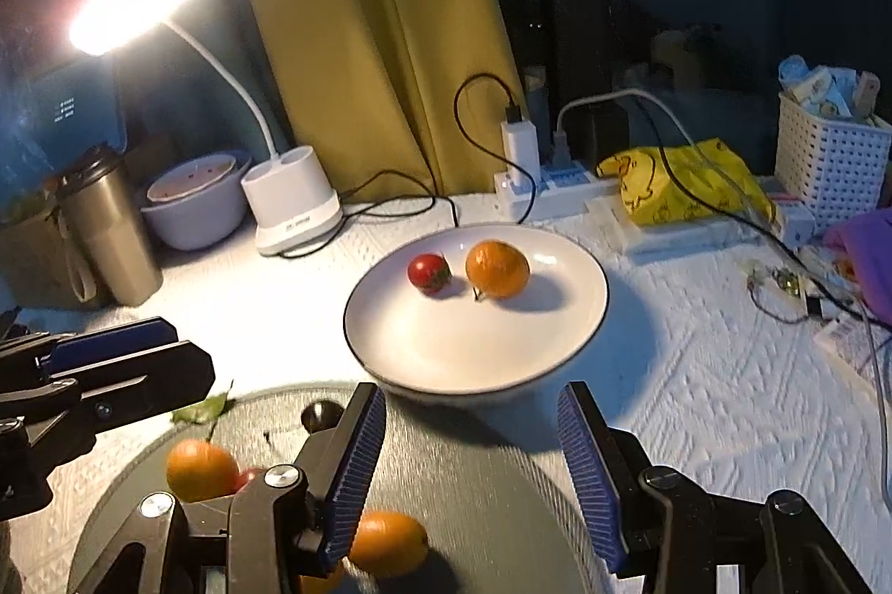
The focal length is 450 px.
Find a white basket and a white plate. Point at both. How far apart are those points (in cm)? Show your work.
White basket: at (830, 158), depth ≈ 27.8 cm
White plate: at (550, 330), depth ≈ 28.8 cm
Offset in the image plane ≈ 28.9 cm
Depth offset = 28.8 - 27.8 = 1.0 cm
Distance = √(offset in the image plane² + depth offset²) = √(28.9² + 1.0²) = 28.9 cm
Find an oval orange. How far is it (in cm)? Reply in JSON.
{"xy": [386, 542], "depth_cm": 15.7}
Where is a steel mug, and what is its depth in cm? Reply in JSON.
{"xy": [110, 236], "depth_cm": 33.3}
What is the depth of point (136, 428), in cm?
25.1
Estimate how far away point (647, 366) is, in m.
0.254
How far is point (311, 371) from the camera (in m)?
0.292
